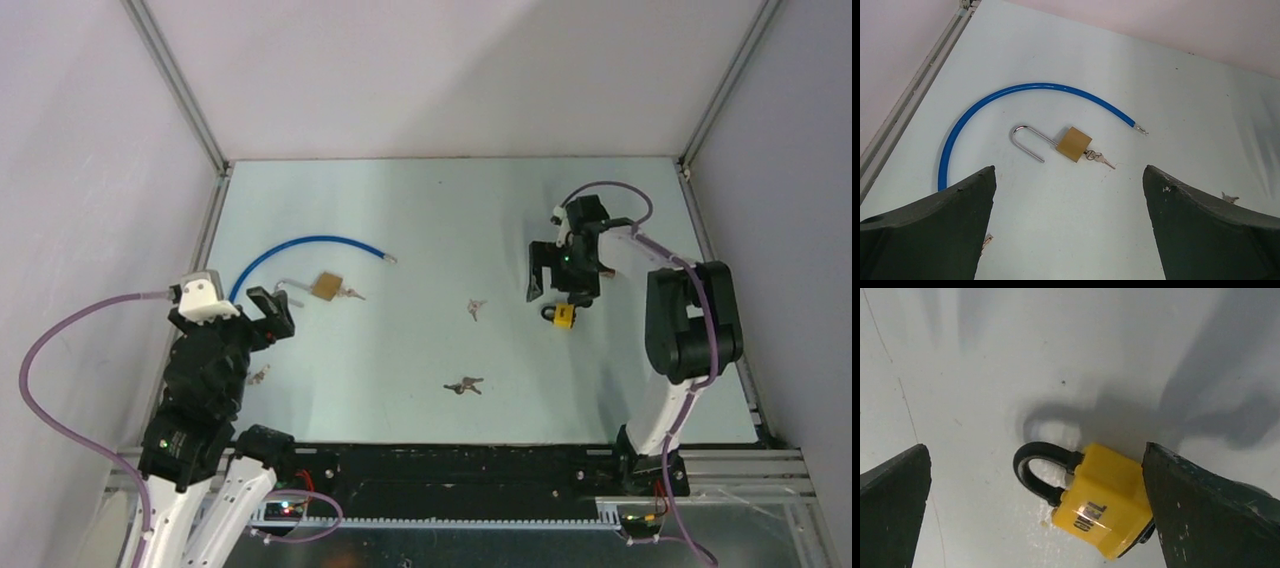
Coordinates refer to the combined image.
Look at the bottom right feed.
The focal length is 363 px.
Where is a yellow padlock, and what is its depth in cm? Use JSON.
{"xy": [1103, 499], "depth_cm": 14.8}
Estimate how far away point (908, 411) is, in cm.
18.9
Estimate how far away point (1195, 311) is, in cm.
12.4
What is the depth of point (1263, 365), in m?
0.128
